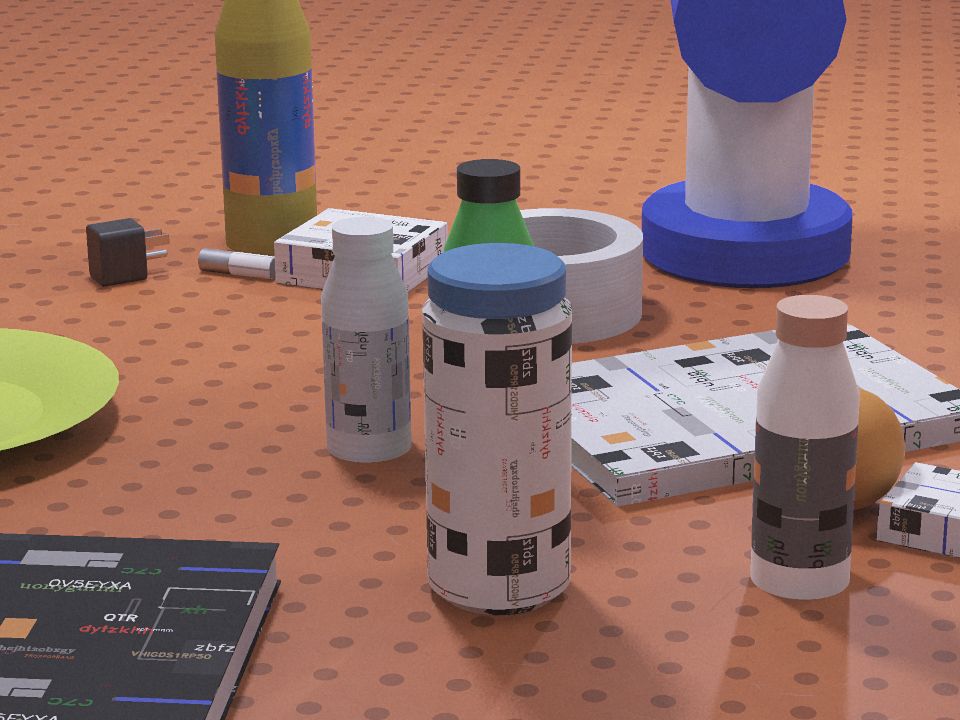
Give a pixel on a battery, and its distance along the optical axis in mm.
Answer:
(237, 263), 1379 mm

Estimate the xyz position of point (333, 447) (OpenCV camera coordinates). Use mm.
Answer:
(-74, 44, 1123)

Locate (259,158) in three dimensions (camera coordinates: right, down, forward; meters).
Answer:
(-0.139, -0.127, 1.402)

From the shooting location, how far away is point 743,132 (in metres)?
1.346

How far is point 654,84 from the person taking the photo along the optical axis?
1.829 m

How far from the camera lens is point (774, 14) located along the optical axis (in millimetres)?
1302

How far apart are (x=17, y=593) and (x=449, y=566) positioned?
183 mm

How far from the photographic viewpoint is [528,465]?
93.3cm

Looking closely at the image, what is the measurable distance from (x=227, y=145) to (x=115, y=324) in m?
0.163

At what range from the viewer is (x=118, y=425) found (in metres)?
1.165

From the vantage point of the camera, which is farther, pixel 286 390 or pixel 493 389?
pixel 286 390

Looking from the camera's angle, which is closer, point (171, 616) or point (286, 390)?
point (171, 616)

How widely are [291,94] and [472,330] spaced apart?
0.519 meters

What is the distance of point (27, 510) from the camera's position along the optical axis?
1.067 meters

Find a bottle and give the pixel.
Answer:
[366, 345]

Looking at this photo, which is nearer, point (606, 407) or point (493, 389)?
point (493, 389)

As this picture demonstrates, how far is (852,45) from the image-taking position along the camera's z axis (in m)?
1.951

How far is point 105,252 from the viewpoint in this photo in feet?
4.463

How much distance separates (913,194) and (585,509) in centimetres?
56.4
